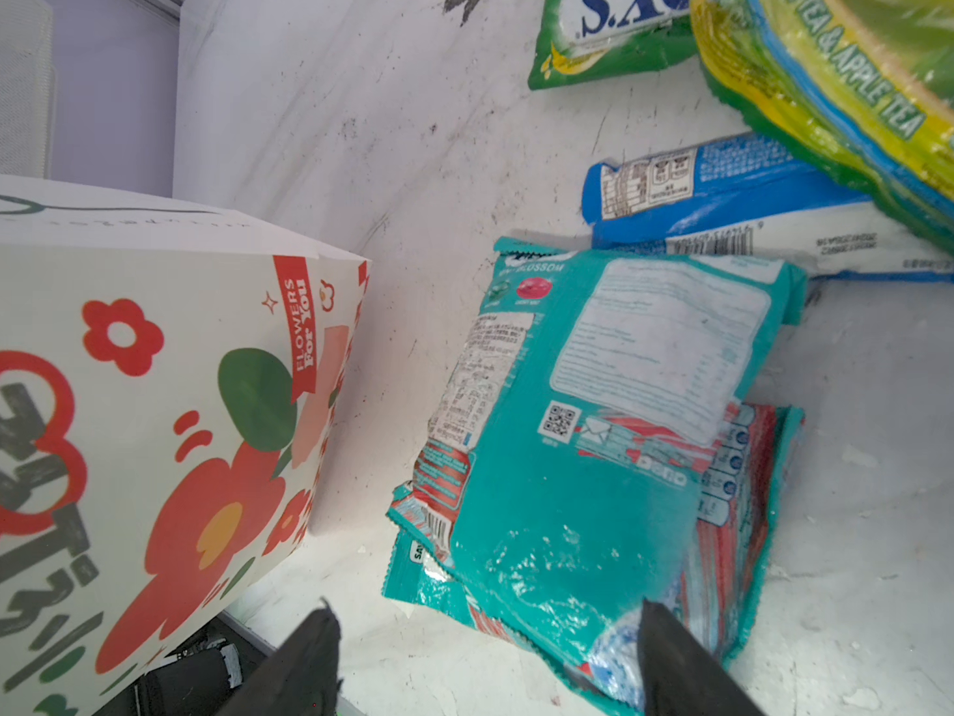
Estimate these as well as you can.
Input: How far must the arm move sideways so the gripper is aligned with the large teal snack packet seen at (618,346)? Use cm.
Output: right by 4.9
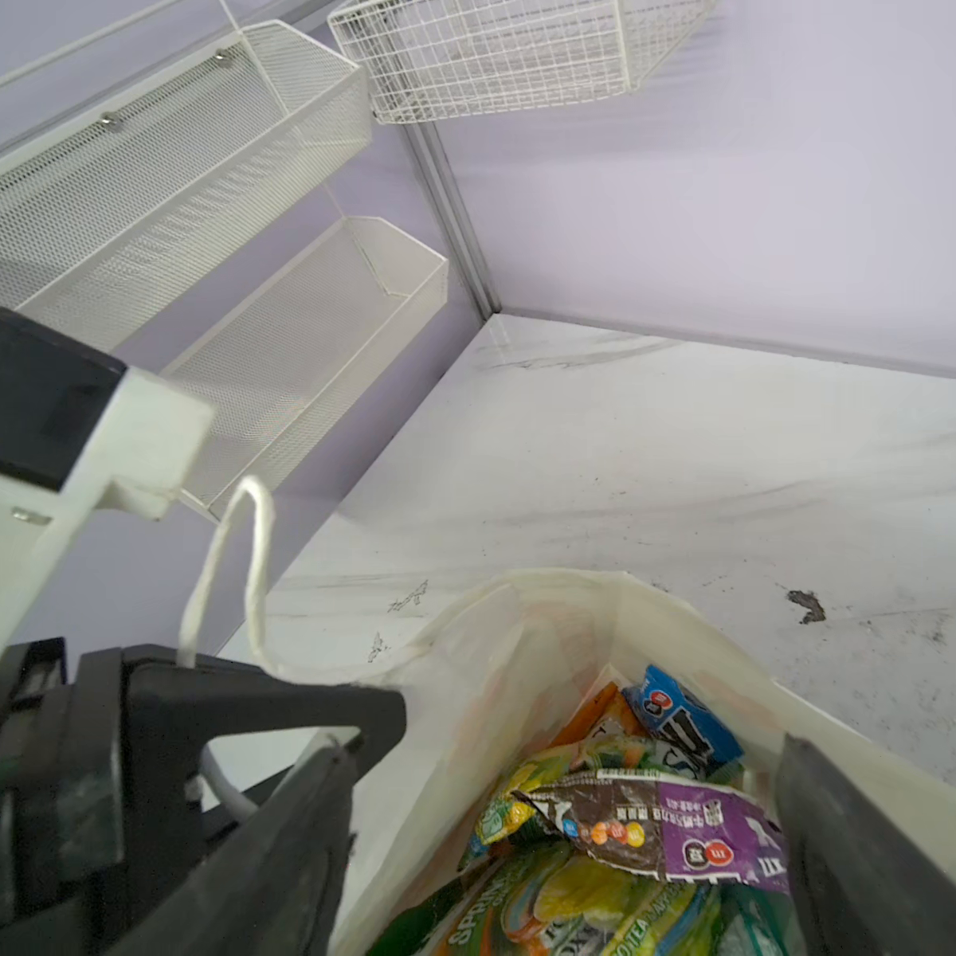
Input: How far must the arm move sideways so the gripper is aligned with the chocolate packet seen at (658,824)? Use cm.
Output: right by 4.5
